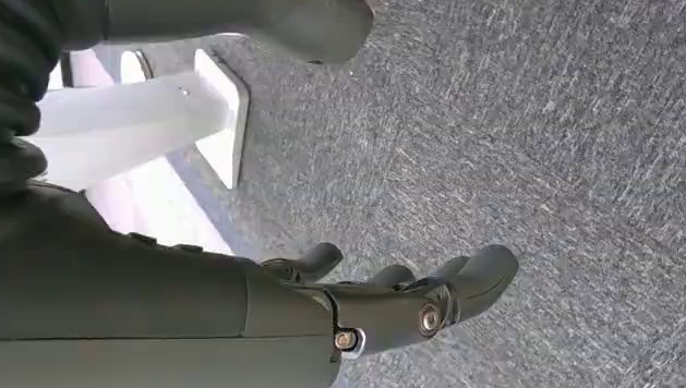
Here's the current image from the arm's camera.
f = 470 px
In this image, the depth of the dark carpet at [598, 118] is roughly 58 centimetres.
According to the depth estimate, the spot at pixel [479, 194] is 75 centimetres from the camera.
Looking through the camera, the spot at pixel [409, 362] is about 98 centimetres away.
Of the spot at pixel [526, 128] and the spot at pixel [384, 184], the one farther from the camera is the spot at pixel [384, 184].
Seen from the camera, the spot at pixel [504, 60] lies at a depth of 66 centimetres.
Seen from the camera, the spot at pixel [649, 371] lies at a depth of 59 centimetres.
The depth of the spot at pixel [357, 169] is 96 centimetres.
